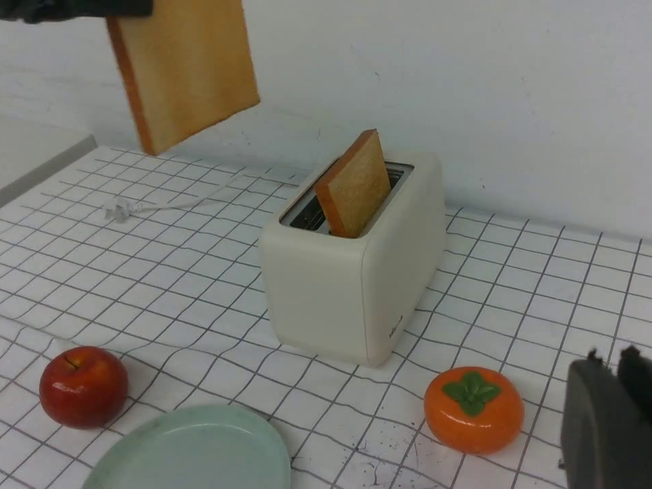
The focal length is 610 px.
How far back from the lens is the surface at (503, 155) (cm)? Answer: 79.9 centimetres
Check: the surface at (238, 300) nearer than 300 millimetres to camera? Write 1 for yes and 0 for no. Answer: 0
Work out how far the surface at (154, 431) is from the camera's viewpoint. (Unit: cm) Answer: 61.5 centimetres
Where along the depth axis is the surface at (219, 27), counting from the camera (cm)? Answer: 51.0 centimetres
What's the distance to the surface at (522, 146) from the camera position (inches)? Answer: 30.6 inches
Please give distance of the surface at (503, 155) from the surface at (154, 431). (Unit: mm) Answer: 534 millimetres
